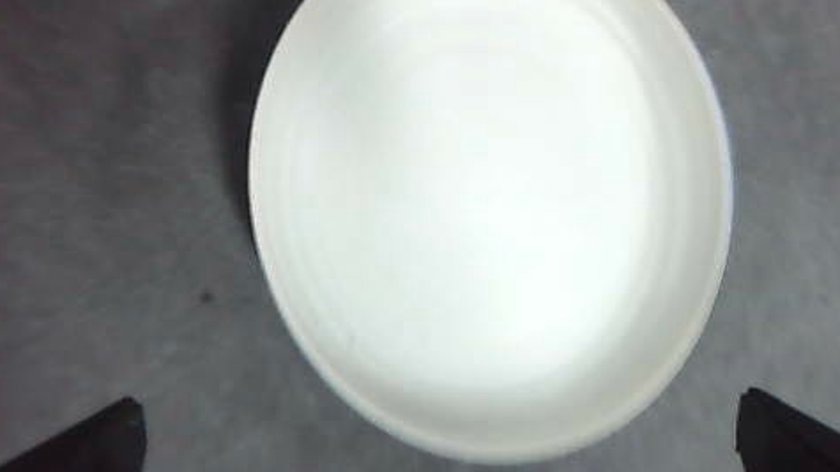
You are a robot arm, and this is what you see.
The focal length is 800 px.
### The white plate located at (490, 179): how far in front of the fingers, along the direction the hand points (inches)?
8.0 inches

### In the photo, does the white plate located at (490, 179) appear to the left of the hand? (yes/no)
no

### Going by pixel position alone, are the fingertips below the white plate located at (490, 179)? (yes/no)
yes

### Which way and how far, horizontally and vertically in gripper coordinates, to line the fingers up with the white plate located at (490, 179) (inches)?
right 0.7 inches / down 1.0 inches

